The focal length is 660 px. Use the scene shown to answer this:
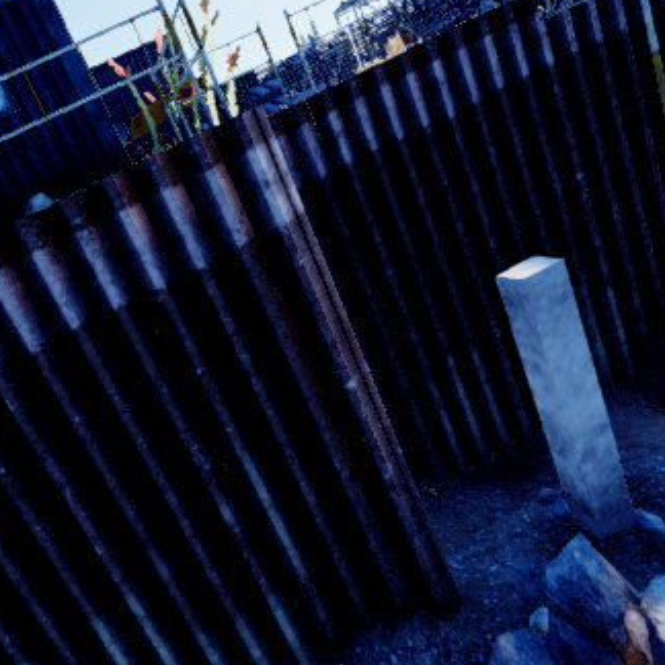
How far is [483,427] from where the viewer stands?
537 inches

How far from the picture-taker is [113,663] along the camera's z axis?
7462 millimetres

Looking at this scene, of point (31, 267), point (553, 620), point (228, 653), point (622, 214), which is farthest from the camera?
point (622, 214)

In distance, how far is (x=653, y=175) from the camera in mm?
13825

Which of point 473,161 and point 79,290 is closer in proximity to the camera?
point 79,290

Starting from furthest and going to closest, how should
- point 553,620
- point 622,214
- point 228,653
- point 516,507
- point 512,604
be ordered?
point 622,214, point 516,507, point 512,604, point 228,653, point 553,620

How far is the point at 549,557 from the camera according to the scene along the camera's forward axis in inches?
397

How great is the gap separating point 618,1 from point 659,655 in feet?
35.6

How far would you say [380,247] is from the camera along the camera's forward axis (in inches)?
478

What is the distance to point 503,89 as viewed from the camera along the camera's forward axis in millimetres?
12486

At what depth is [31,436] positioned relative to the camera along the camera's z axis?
673cm

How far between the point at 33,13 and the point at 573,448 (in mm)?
9243

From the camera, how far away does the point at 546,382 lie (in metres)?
9.49

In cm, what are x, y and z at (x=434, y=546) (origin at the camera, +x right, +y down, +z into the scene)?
(133, 294, 896)

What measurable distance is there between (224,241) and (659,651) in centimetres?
635

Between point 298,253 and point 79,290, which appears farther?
point 298,253

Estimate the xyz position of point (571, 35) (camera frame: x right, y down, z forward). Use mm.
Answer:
(3996, -5042, 12772)

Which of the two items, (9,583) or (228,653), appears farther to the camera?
(228,653)

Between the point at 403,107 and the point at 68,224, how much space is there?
283 inches

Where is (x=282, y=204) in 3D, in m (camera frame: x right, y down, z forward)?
(-0.60, -1.37, 7.38)

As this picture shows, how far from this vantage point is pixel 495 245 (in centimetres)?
1292

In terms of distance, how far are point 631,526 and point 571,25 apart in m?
8.53

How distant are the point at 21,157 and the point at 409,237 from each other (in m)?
6.67
